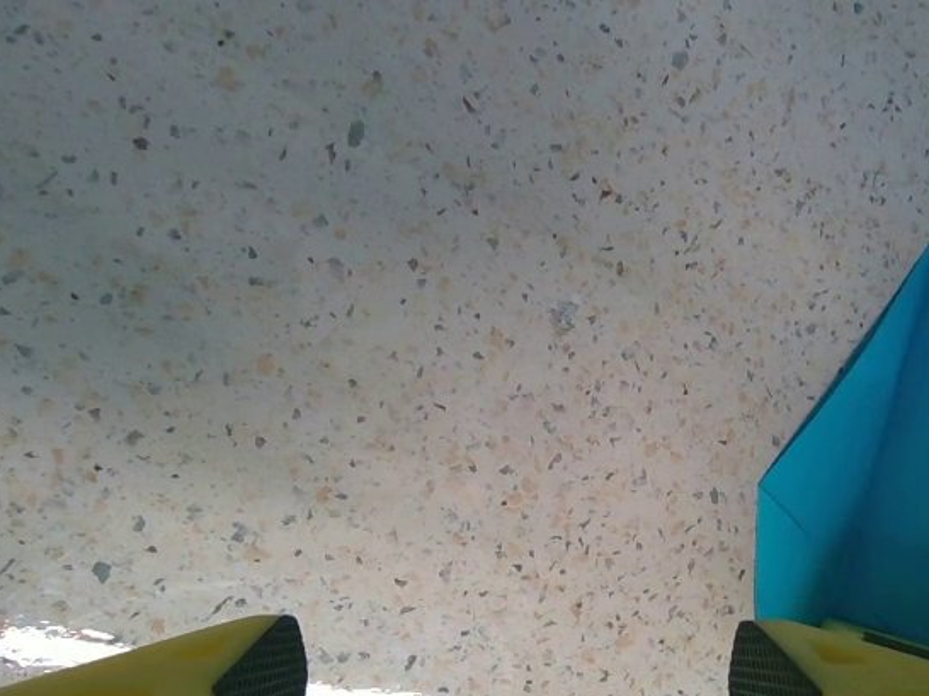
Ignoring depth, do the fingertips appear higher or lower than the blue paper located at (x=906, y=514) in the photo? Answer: The fingertips are lower in the photo.
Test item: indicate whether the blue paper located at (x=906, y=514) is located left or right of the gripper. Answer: It's right for the blue paper located at (x=906, y=514).
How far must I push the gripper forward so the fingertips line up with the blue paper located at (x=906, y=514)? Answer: 4.3 inches in the pointing direction.
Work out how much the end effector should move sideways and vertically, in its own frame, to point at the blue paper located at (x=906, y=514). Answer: It's 5.0 inches right and 2.1 inches down in the gripper's frame.
